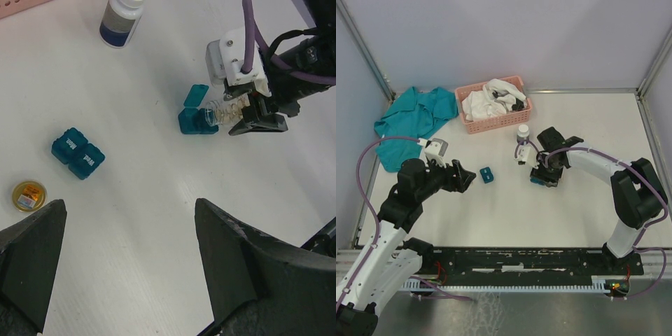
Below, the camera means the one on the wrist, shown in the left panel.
(1) need width of the small gold cap seen at (29, 196)
Use centimeters.
Solution: about 3.6 centimetres
